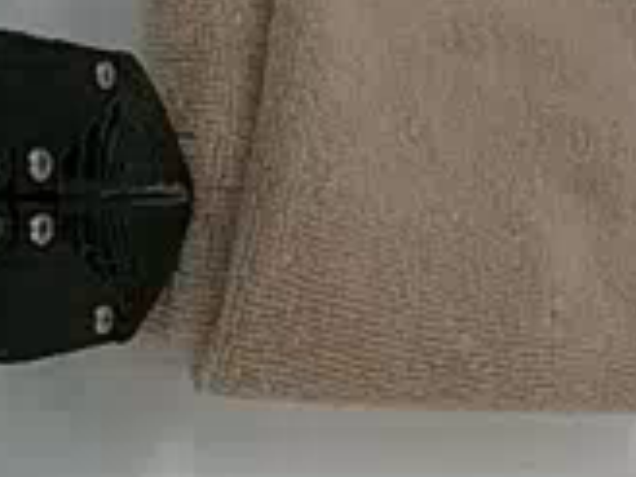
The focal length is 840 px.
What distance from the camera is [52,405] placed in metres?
0.208

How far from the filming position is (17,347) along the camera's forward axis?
0.164 metres

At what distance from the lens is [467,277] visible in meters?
0.220

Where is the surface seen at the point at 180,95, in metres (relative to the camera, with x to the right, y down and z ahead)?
(-0.032, -0.034, 0.206)

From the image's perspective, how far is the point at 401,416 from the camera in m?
0.246

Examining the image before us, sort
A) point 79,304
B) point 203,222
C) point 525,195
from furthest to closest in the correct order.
1. point 525,195
2. point 203,222
3. point 79,304

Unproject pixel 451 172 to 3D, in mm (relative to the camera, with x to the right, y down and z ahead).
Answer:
(37, -18, 226)

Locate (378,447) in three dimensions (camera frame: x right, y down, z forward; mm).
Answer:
(18, 58, 240)

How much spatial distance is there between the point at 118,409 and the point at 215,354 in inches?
1.30

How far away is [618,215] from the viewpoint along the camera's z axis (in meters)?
0.253

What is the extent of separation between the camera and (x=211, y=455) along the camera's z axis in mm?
221

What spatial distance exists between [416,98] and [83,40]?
0.287 ft

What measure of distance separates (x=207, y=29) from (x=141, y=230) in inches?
2.06

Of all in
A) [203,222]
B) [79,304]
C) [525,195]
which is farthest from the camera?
[525,195]

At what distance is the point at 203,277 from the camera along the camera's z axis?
8.02 inches

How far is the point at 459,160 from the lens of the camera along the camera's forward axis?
22.9cm

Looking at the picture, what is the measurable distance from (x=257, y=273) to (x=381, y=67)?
0.066 metres

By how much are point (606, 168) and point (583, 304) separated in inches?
1.91

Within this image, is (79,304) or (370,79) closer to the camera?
(79,304)

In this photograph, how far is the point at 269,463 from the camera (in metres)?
0.226

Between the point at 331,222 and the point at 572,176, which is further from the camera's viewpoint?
the point at 572,176

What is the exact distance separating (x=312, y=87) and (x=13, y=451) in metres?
0.106

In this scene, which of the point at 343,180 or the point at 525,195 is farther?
the point at 525,195
